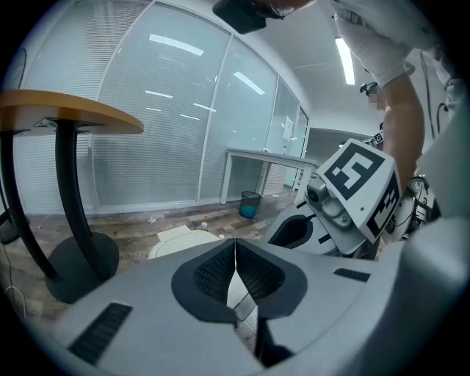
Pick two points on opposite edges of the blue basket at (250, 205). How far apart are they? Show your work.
Actual size ≈ 21.7 cm
Edge pixels: (240, 203), (258, 206)
Apparent size = √((258 - 240)² + (206 - 203)²) = 18 px
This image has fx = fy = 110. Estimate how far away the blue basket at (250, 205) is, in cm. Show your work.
Depth = focal length · actual size / apparent size = 110 · 21.7 / 18 = 132.6 cm
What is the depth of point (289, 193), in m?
2.763
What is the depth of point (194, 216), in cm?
108.9
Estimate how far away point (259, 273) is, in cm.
7.4
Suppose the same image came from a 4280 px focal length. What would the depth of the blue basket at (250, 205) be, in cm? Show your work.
Depth = focal length · actual size / apparent size = 4280 · 21.7 / 18 = 5159.8 cm
